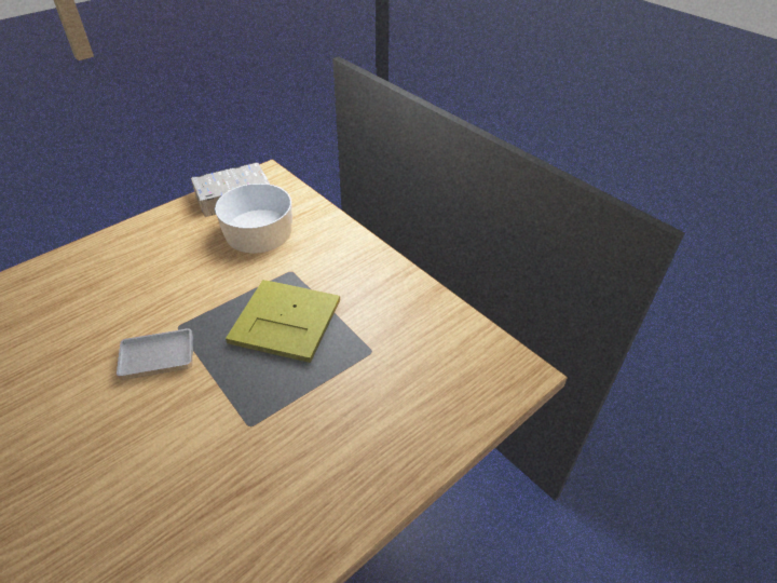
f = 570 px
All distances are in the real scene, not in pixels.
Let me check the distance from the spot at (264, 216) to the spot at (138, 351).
424 millimetres
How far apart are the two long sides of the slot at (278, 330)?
37 millimetres
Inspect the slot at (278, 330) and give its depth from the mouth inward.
5 millimetres
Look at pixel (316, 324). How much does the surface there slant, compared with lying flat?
0 deg
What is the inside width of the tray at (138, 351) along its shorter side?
77 millimetres
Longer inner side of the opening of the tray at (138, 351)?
116 millimetres
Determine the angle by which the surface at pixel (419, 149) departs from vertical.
0 deg
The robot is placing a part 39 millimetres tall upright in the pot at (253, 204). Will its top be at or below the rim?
yes
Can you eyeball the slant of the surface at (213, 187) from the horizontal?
0 deg
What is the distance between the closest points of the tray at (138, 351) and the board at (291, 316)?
59 millimetres
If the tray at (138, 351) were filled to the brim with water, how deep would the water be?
9 millimetres
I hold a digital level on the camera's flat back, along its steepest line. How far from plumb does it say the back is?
45 deg
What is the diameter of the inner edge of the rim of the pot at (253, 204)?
154 millimetres
